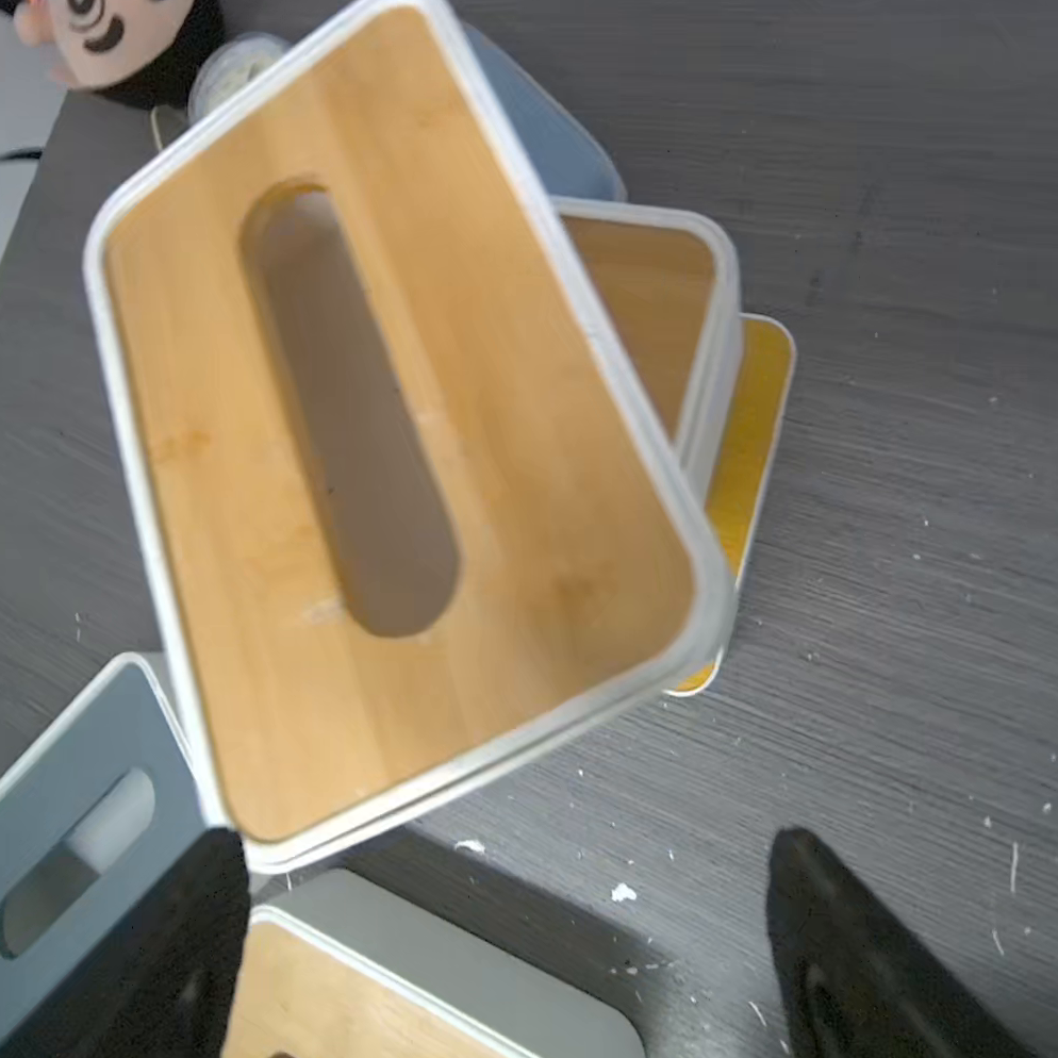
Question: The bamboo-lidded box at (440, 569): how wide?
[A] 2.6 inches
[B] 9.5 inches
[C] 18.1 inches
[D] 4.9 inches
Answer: [D]

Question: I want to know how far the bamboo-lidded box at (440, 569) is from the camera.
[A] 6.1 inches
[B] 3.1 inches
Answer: [A]

